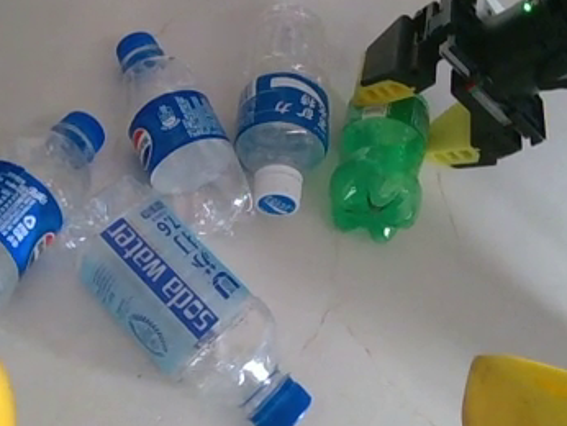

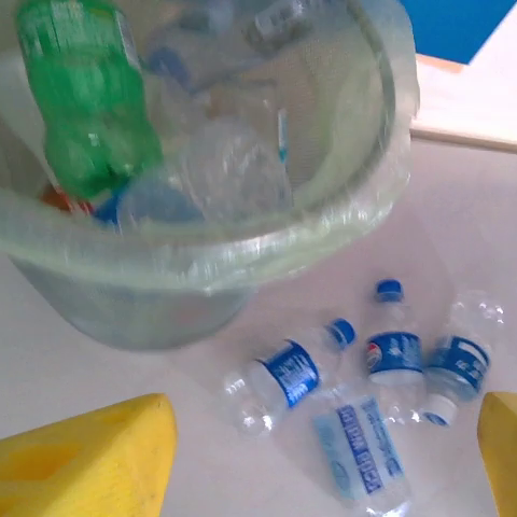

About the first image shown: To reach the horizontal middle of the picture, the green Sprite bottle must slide left.
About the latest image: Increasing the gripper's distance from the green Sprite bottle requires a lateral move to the right.
